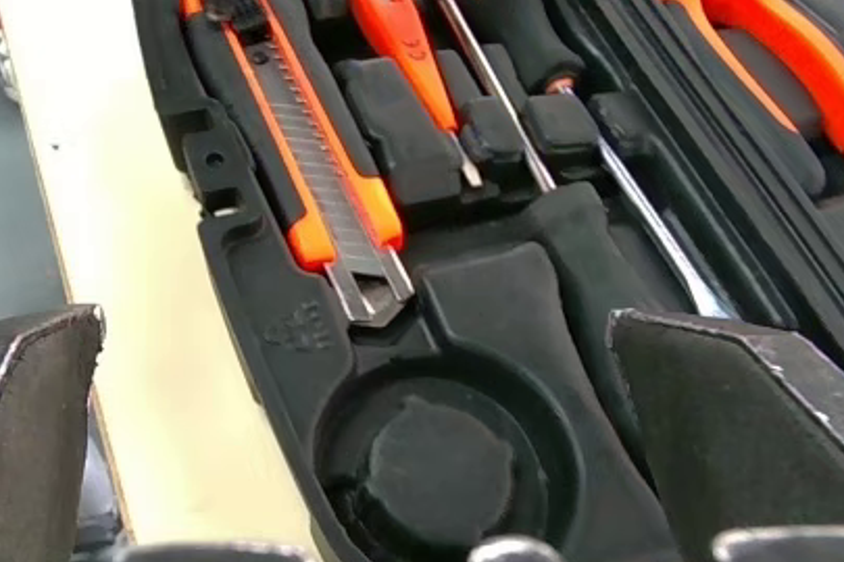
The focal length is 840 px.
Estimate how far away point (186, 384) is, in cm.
20.7
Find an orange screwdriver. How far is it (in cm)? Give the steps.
Position in the image: (388, 19)
Edges: (377, 52), (424, 29)
Size in pixels = sqrt((424 - 377)**2 + (52 - 29)**2) = 52 px
True size ~ 1.6 cm
Distance from the camera = focal length * true size / size in pixels = 840 * 1.6 / 52 = 25.8 cm
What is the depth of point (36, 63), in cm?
25.8
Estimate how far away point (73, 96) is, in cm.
25.3
